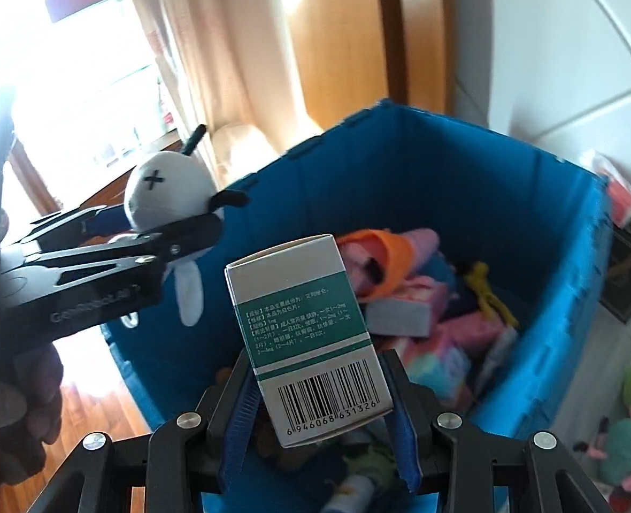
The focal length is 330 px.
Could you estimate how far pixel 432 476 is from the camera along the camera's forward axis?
0.06 m

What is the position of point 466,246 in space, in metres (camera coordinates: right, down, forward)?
(0.235, -0.017, 0.475)

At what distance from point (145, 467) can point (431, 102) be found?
0.54 metres

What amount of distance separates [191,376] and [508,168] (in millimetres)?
473

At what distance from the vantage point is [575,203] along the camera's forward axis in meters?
0.31

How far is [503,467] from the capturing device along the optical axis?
59mm

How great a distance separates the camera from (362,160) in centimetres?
43.3

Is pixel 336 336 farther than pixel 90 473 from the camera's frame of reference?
Yes

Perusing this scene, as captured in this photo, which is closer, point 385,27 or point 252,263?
point 252,263

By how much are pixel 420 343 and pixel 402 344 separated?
0.02m

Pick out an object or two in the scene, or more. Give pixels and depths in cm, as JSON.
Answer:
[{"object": "small bottle", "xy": [348, 495], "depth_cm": 28.1}, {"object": "white-and-green medicine box", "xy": [305, 329], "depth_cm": 9.9}]

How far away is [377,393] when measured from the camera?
9.3 cm

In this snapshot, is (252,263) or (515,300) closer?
(252,263)

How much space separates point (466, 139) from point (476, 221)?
0.12m

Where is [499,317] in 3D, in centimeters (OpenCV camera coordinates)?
(23.7, 7.7, 37.0)

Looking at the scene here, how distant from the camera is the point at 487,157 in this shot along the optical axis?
375 millimetres

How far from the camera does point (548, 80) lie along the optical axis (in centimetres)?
37.5

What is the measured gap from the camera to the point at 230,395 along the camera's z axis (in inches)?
3.34
